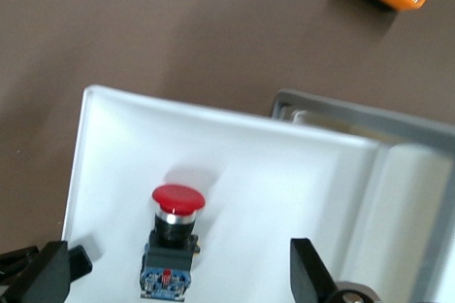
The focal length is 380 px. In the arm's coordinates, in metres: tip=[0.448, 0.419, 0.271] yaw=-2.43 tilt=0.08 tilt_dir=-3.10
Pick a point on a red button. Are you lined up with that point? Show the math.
Red button: pixel (177, 199)
Spot straight below the gripper: (178, 172)
Offset right in the image ≈ -0.001 m
Offset up in the image ≈ -0.014 m
Image right, in the arm's axes = (cos(yaw), sin(yaw)) = (cos(-2.43), sin(-2.43)) = (-0.757, -0.653)
Image up, in the arm's axes = (-sin(yaw), cos(yaw)) = (0.653, -0.757)
Move = offset right * image right + offset up * image up = -0.001 * (-0.757, -0.653) + (-0.014) * (0.653, -0.757) = (-0.008, 0.011) m
Goal = tip + move = (0.448, 0.419) + (-0.008, 0.011) = (0.440, 0.430) m
Length of the move = sqrt((-0.008)^2 + 0.011^2) = 0.014 m
Lined up (within 0.02 m)? 0.014 < 0.02, so yes
